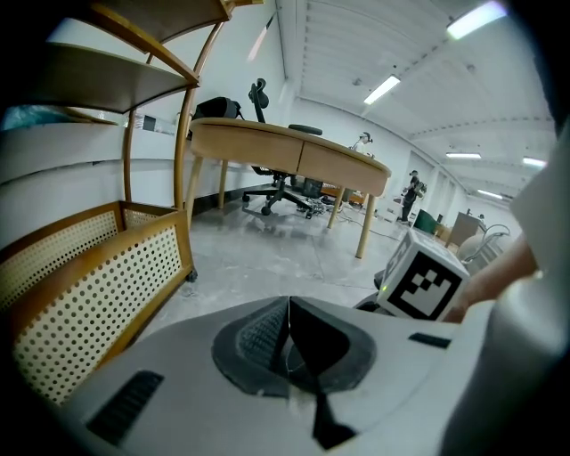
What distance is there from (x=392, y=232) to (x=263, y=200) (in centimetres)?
177.2

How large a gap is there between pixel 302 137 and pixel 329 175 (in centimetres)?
17.3

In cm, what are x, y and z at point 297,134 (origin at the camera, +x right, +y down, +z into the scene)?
(4.2, -32.4, 40.2)

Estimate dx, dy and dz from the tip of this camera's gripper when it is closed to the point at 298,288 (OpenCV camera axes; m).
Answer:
(0.032, 0.128, 0.278)

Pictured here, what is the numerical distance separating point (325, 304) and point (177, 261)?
0.303m

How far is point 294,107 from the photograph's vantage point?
9.685 ft

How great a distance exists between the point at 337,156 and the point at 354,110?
13.943ft

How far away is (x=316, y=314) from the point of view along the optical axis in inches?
2.92

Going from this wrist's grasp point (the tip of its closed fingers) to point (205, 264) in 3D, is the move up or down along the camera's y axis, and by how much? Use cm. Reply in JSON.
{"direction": "down", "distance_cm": 6.2}

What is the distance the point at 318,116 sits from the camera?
3025 millimetres

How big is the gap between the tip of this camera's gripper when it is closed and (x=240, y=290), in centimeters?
27.8

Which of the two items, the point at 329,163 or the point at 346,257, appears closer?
the point at 329,163

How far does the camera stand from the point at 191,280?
12.16 inches

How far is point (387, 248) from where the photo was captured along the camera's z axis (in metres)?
0.905

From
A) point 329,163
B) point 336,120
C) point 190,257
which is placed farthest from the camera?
point 336,120

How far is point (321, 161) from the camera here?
0.461 meters

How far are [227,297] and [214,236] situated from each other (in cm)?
33.4

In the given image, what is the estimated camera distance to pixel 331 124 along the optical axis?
3086mm

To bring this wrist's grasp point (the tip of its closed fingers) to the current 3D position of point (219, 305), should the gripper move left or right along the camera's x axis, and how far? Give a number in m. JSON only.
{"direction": "left", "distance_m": 0.164}

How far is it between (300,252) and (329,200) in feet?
4.822

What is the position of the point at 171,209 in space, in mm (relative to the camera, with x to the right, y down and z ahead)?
(-243, -41, 235)

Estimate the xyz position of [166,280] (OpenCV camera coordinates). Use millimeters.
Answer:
(-237, 103, 208)

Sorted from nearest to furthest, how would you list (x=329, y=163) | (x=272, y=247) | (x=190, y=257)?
(x=190, y=257), (x=329, y=163), (x=272, y=247)

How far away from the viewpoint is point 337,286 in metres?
0.427

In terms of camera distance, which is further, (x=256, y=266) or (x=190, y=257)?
(x=256, y=266)

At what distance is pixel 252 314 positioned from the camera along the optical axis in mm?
72

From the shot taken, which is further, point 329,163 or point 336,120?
point 336,120
